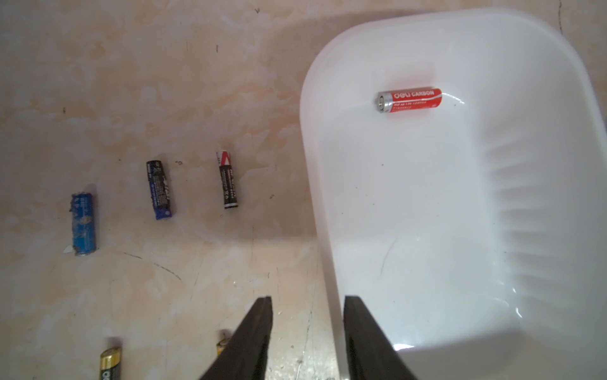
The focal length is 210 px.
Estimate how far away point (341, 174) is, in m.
0.173
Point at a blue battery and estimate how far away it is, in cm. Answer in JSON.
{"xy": [83, 225], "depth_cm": 15.5}
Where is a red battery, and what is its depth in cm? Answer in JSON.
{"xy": [409, 100], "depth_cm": 16.7}
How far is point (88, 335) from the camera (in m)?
0.156
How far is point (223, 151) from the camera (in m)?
0.166
